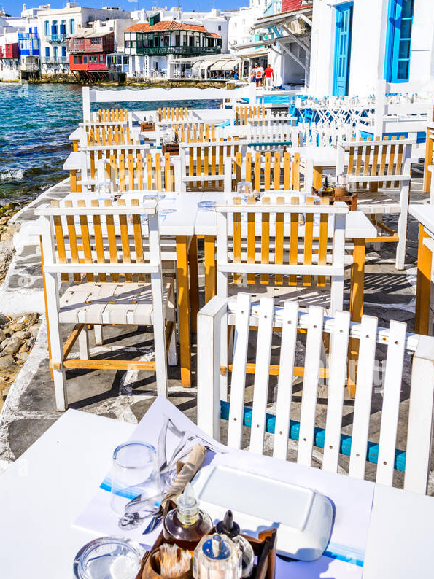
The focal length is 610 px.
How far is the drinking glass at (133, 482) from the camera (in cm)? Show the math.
Endpoints: (139, 442), (139, 533)
True size ~ 19.0 cm
Size in pixels = 533 - 442 = 91 px
Depth = focal length * true size / size in pixels = 610 * 19.0 / 91 = 127.4 cm
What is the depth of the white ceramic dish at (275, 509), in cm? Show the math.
Endpoints: (192, 489), (332, 528)
True size ~ 29.8 cm
Size in pixels = sqrt((332 - 192)**2 + (528 - 489)**2) = 145 px
Depth = focal length * true size / size in pixels = 610 * 29.8 / 145 = 125.4 cm
